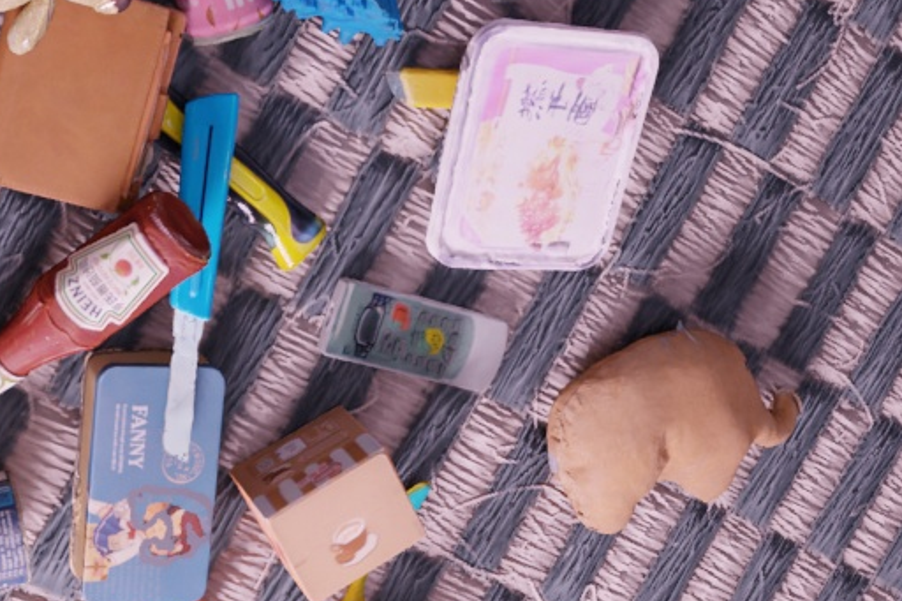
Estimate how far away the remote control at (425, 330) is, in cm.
114.0
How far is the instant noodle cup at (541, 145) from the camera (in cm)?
109.3
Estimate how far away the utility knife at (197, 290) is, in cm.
102.3
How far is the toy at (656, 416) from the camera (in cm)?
121.0
